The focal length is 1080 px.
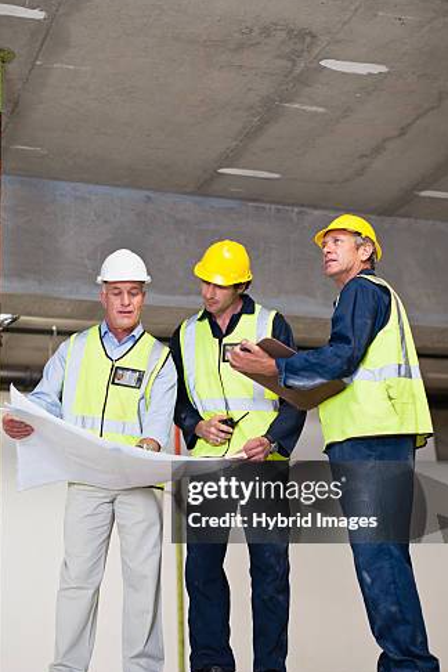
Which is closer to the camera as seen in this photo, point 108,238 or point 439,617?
point 108,238

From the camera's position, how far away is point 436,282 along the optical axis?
6.60m

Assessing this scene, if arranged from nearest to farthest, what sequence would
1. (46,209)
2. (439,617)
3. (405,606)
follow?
1. (405,606)
2. (46,209)
3. (439,617)

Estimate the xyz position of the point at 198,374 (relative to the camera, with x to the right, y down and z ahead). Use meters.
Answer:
(-0.10, 0.15, 4.27)

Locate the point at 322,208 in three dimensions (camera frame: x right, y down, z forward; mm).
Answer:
(588, -760, 6423)

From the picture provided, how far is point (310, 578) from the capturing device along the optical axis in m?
7.93

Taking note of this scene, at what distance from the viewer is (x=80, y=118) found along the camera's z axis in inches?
206

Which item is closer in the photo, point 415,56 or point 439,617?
point 415,56

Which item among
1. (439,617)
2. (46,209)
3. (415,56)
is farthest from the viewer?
(439,617)

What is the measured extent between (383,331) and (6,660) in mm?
4393

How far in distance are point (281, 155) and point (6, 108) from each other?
1.45 m

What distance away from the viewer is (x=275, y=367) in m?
3.85

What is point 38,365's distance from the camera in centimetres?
737

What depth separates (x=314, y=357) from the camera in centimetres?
376

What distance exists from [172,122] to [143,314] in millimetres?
1366

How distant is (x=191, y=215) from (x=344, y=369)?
2.63 meters

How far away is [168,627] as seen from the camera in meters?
7.42

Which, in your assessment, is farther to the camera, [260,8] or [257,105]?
[257,105]

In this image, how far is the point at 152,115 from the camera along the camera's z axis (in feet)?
17.1

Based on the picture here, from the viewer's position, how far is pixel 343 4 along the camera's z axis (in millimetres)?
4308

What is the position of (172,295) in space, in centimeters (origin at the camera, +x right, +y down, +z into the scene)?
(-29, -23, 610)

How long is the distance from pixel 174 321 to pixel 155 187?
86cm

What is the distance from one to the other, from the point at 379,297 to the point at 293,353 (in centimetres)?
37
